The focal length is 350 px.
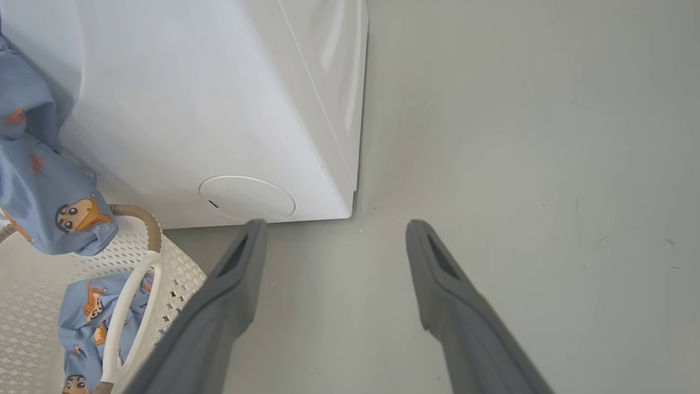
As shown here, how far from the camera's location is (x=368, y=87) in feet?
1.74

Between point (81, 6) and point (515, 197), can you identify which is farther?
point (515, 197)

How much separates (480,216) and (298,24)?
0.27 metres

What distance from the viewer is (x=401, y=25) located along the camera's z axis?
1.897 ft

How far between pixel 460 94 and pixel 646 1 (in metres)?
0.29

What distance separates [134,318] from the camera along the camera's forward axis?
1.191 feet

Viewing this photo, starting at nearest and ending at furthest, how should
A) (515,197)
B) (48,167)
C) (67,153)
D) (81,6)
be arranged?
(81,6) < (48,167) < (67,153) < (515,197)

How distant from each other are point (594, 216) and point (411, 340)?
0.721 ft

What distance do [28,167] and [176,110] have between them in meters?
0.13

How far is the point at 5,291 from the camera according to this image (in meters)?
0.40

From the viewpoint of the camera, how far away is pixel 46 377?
419 mm

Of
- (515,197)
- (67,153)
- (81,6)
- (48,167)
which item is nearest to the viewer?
(81,6)

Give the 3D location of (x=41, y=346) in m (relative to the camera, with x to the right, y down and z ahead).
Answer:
(-0.406, 0.199, 0.426)

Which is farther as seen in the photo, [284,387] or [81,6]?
[284,387]

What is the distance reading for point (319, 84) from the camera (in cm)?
30.9

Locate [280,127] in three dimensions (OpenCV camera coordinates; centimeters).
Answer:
(-5.8, -5.7, 28.0)

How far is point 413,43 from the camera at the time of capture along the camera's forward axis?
54.8 cm

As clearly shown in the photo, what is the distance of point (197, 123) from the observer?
27.7 centimetres

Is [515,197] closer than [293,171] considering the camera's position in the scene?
No

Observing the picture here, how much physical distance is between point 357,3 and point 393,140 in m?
0.23

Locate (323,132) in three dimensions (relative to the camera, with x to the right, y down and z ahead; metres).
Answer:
(-0.025, -0.061, 0.322)

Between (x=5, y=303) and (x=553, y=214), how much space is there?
647 mm

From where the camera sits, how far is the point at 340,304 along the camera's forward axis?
1.267 ft
